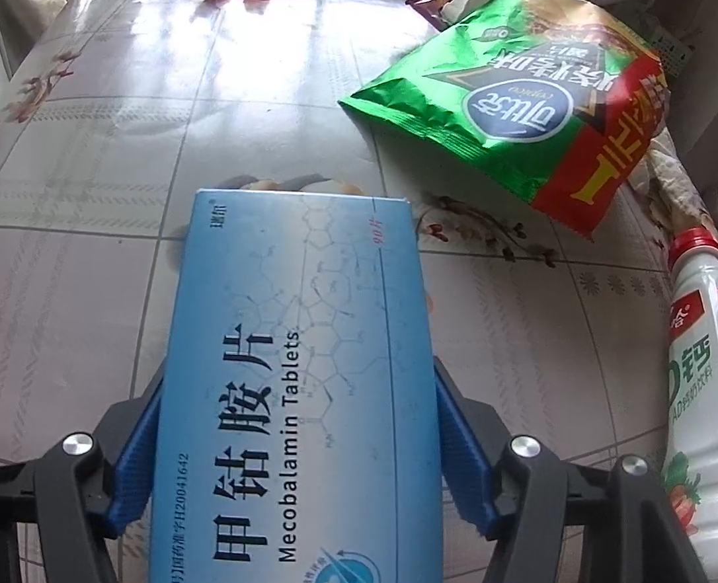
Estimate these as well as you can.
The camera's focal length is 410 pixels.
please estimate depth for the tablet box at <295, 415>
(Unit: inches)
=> Its depth is about 3.6 in.
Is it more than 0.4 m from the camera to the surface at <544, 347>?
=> no
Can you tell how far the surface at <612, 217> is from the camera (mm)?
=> Depth: 242 mm.
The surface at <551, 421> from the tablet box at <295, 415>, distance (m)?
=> Estimated: 0.122 m.
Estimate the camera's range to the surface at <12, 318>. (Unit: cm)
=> About 11.8 cm from the camera.
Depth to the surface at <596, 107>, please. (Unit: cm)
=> Around 15.9 cm.
